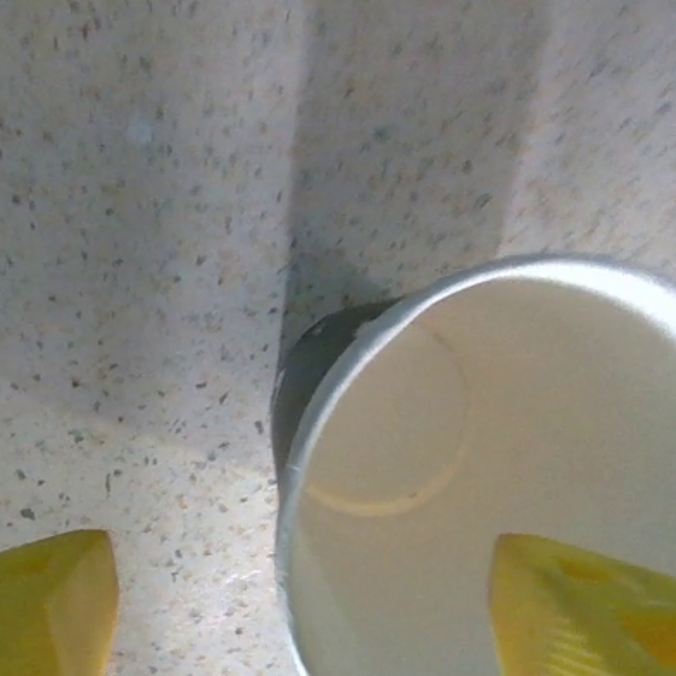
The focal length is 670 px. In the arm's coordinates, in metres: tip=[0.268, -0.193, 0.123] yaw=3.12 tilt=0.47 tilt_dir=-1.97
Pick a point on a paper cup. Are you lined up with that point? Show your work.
Paper cup: pixel (668, 469)
Going straight down, the gripper lands at: (295, 557)
Offset right in the picture ≈ 0.078 m
Offset up in the picture ≈ 0.004 m
Picture right, in the arm's axes = (cos(yaw), sin(yaw)) = (cos(3.12), sin(3.12)) = (-1.000, 0.022)
Picture up, in the arm's axes = (-sin(yaw), cos(yaw)) = (-0.022, -1.000)
Move = offset right × picture right + offset up × picture up = 0.078 × (-1.000, 0.022) + 0.004 × (-0.022, -1.000) = (-0.078, -0.002) m
Goal = tip + move = (0.268, -0.193) + (-0.078, -0.002) = (0.190, -0.195) m
Distance to move = √((-0.078)² + (-0.002)²) = 0.078 m
Lined up (within 0.02 m)? 0.078 ≥ 0.02, so no
